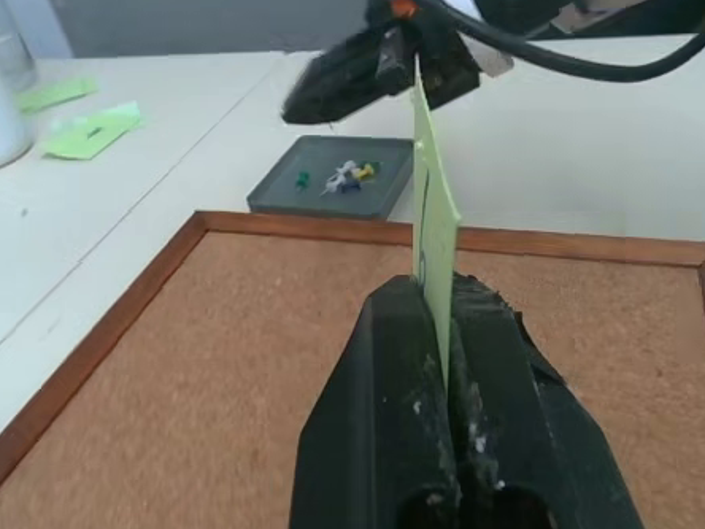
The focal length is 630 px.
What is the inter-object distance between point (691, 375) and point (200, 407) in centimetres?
19.9

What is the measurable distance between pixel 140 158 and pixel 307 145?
0.144m

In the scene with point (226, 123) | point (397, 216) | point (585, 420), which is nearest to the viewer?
point (585, 420)

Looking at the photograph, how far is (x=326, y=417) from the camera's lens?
0.223ft

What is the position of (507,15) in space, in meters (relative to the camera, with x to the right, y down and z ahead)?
(0.065, -0.104, 0.255)

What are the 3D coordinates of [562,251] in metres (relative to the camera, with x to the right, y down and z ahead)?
(0.105, -0.006, 0.310)

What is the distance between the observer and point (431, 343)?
0.239 ft

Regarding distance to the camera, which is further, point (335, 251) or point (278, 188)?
point (278, 188)

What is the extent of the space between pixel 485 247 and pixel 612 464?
10.49 inches

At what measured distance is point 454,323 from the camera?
7.4 centimetres

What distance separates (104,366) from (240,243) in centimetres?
10.3

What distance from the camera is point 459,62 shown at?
11.04 inches

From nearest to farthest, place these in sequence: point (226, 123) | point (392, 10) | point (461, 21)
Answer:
point (461, 21)
point (392, 10)
point (226, 123)

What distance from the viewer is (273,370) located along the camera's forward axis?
0.279m

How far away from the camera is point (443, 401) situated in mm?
66

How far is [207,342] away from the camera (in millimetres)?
299

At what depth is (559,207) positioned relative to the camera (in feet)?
1.168

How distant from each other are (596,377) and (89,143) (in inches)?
18.10

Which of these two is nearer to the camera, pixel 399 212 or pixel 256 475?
pixel 256 475

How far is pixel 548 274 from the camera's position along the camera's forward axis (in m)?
0.302

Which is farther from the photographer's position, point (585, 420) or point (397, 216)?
point (397, 216)

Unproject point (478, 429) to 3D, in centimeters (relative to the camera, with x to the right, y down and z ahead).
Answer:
(1.2, 1.6, 6.1)

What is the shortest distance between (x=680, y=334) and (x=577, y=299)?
0.045 metres
